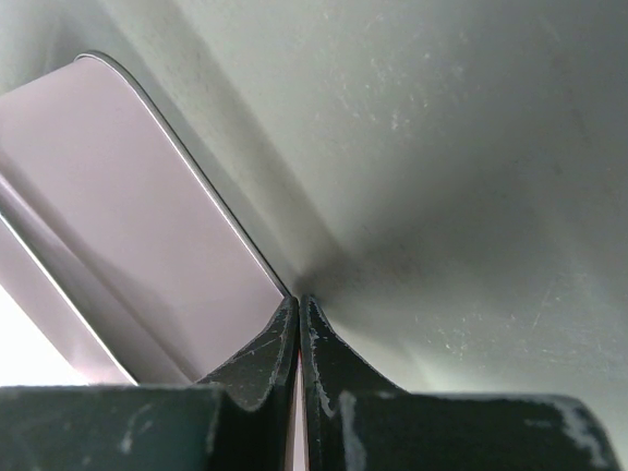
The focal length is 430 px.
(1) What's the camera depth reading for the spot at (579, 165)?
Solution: 0.063 metres
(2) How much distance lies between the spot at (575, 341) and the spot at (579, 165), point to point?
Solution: 0.041 metres
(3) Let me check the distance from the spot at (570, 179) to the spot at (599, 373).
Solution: 0.046 metres
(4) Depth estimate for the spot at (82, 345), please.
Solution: 0.103 metres
